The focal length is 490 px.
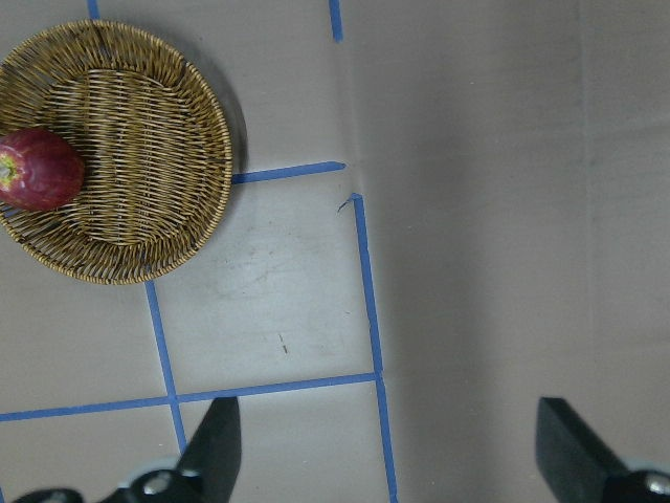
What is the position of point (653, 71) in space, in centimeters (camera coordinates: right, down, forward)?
(30.7, -17.8, 48.3)

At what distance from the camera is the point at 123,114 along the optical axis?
0.492 metres

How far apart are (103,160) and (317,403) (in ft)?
1.146

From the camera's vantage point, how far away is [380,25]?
477mm

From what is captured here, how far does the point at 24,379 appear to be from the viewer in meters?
0.556

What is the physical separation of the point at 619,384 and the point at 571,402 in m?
0.058

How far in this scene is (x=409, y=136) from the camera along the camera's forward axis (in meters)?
0.499

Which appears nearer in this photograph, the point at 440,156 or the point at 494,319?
the point at 440,156

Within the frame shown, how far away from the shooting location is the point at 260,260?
52.7 centimetres

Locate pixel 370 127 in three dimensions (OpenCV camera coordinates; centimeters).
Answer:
(2.6, -12.6, 49.8)

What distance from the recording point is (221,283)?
1.748 feet

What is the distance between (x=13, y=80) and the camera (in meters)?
0.467

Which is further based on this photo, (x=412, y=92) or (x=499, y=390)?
(x=499, y=390)

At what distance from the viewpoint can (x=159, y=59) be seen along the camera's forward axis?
0.466 meters

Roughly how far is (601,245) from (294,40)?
1.256 feet

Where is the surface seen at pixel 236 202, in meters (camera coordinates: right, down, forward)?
(-0.114, -0.051, 0.515)

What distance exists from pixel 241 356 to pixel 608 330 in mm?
409

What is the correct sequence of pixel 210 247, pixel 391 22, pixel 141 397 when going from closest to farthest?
1. pixel 391 22
2. pixel 210 247
3. pixel 141 397

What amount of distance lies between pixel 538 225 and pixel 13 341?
1.943 feet

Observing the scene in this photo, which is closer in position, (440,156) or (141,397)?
(440,156)

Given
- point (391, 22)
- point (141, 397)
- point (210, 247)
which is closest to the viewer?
point (391, 22)

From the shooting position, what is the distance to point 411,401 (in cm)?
55.7

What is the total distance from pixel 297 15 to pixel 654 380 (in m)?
0.552
